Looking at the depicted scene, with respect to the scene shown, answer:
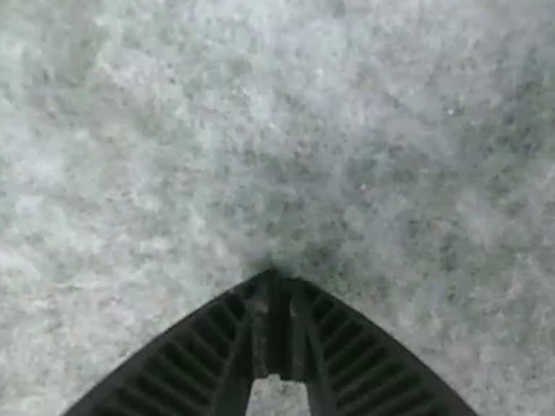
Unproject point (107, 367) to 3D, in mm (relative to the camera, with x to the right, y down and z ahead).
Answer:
(-31, 29, 124)

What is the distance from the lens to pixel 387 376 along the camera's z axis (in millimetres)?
96

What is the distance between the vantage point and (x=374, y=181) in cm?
11.2

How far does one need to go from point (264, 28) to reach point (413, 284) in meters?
0.052

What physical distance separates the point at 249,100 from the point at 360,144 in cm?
2.0

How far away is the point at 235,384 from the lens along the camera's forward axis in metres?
0.103

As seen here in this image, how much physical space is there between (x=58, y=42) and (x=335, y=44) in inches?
1.75

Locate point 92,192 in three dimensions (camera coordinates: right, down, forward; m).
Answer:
(-0.031, -0.003, 0.114)

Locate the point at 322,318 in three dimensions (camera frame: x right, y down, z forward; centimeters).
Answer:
(0.8, 1.9, 11.3)

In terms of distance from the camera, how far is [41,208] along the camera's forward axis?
115 mm

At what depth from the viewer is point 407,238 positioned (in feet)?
0.375

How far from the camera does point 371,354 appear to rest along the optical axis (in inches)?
3.97

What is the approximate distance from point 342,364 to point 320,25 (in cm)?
5.4

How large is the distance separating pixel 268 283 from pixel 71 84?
0.046 m

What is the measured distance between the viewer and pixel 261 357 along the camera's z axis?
4.35 inches

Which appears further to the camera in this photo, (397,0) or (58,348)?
(58,348)

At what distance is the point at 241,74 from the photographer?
108mm

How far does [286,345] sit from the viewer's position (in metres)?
0.115
